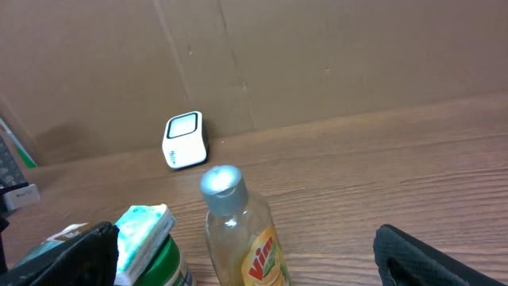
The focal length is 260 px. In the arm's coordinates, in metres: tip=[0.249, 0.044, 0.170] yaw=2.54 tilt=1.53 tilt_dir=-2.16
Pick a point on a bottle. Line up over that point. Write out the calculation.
Bottle: at (242, 241)
Where the gripper would land: below the image
Gap right in the image ≈ -0.026 m
Gap up in the image ≈ 0.064 m
Image right, in the arm's axes = (cos(yaw), sin(yaw)) = (cos(2.54), sin(2.54)) = (-0.824, 0.566)
Image up, in the arm's axes = (-sin(yaw), cos(yaw)) = (-0.566, -0.824)
Move = gap right × image right + gap up × image up = -0.026 × (-0.824, 0.566) + 0.064 × (-0.566, -0.824) = (-0.015, -0.067) m
Goal = tip + move = (0.249, 0.044) + (-0.015, -0.067) = (0.234, -0.023) m
Distance to move = √((-0.015)² + (-0.067)²) = 0.069 m
Already lined up (within 0.02 m)? 0.069 ≥ 0.02, so no
